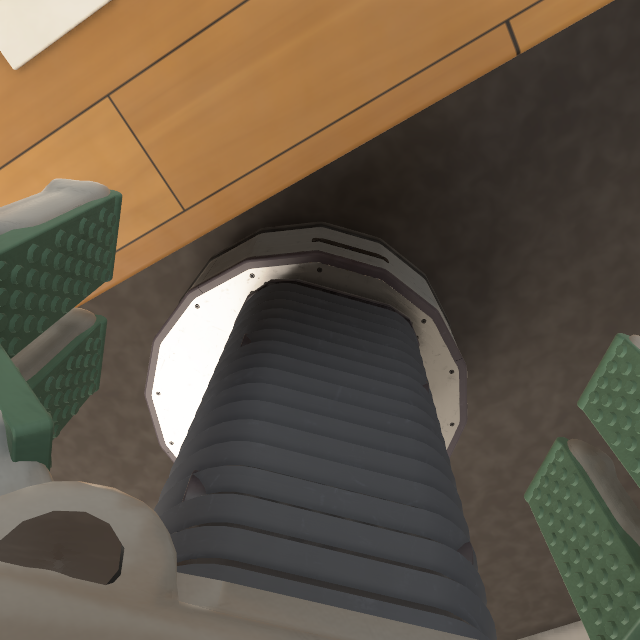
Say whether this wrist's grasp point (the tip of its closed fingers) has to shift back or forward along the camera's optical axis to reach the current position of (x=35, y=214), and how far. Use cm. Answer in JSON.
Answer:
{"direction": "back", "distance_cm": 4.0}

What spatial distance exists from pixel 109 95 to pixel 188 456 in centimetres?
34.1

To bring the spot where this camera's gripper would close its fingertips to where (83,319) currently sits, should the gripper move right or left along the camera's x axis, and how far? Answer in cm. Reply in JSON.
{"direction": "left", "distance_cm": 5.8}

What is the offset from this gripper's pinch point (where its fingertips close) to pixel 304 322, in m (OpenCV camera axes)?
(-0.028, -0.006, 0.641)

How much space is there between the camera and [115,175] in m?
0.34

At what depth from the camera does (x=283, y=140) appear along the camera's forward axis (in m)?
0.33

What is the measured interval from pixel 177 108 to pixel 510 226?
902 millimetres

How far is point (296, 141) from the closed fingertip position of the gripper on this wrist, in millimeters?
237

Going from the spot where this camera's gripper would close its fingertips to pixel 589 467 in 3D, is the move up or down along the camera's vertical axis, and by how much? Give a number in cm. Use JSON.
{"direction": "down", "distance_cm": 2.4}

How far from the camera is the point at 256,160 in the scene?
1.109 ft

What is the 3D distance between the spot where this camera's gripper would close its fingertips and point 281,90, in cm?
24.2

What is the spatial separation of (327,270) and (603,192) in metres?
0.60

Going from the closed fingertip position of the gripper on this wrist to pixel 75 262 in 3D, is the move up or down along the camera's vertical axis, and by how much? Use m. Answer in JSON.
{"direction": "up", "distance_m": 0.020}

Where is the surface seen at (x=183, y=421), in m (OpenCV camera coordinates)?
(-0.255, 0.190, 1.012)

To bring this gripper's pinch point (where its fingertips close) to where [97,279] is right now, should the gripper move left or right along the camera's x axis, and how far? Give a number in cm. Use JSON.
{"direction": "left", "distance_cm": 5.2}

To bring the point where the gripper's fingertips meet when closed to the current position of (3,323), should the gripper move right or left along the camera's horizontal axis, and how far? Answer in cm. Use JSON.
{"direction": "left", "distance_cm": 5.3}

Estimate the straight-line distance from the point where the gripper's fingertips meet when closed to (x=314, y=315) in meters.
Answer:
0.67

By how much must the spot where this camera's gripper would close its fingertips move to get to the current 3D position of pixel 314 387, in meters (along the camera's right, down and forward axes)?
(-0.012, 0.067, 0.490)

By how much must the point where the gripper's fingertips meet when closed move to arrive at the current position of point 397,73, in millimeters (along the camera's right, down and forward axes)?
(39, -152, 185)

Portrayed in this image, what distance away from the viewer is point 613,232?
109.1 cm
